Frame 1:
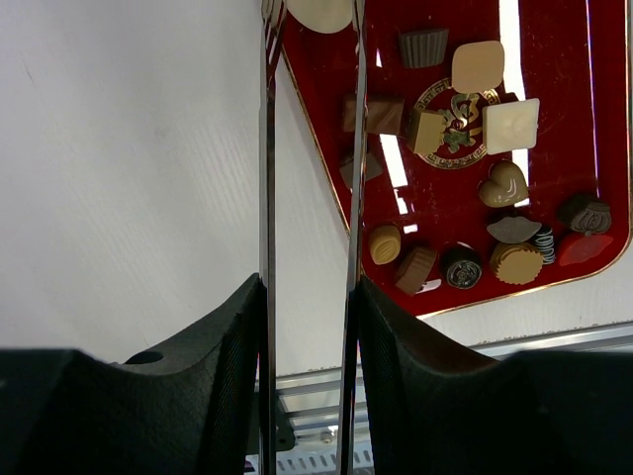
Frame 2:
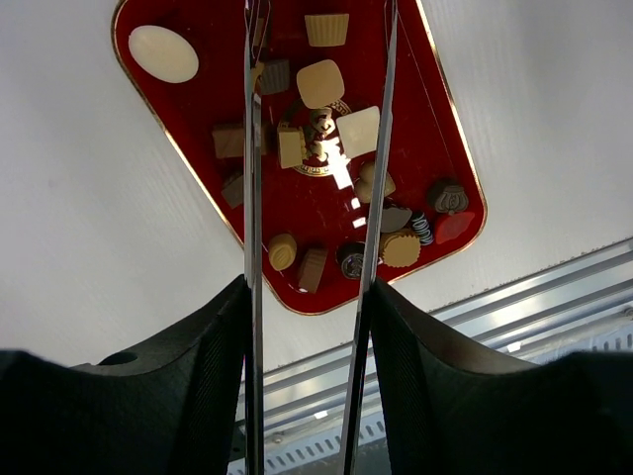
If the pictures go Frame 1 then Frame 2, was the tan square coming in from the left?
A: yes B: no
B
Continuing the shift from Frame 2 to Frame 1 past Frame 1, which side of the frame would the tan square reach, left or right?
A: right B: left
A
